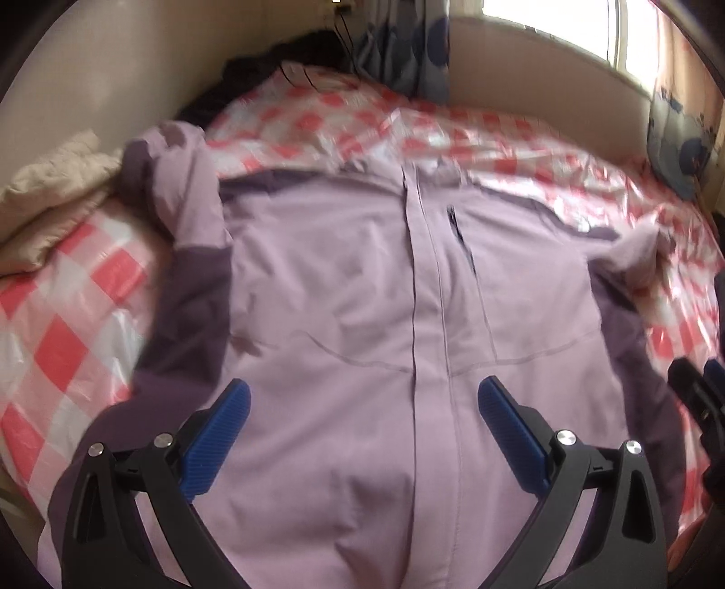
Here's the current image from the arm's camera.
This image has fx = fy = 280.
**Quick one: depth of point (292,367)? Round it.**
19 cm.

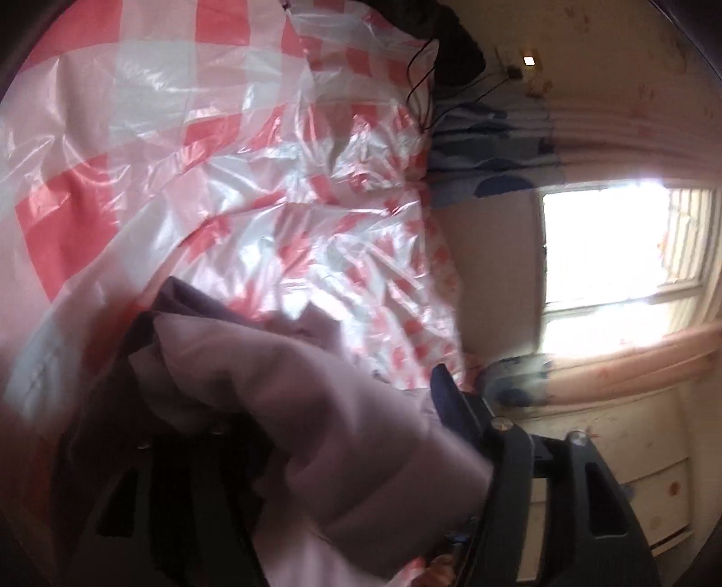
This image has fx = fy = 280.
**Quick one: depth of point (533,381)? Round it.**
125 cm.

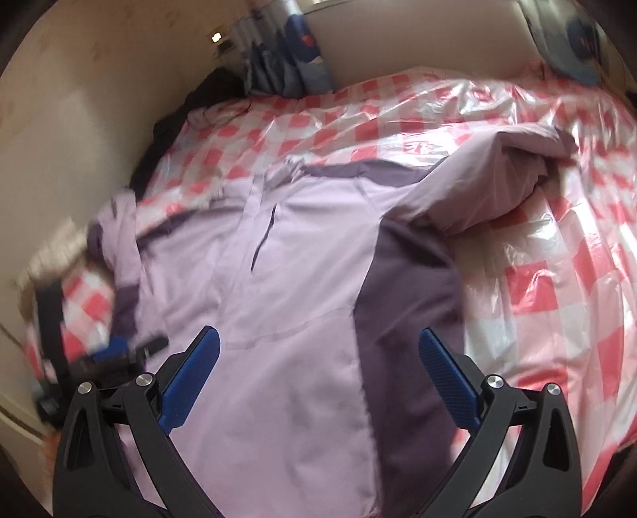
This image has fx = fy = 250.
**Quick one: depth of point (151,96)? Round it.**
77 cm.

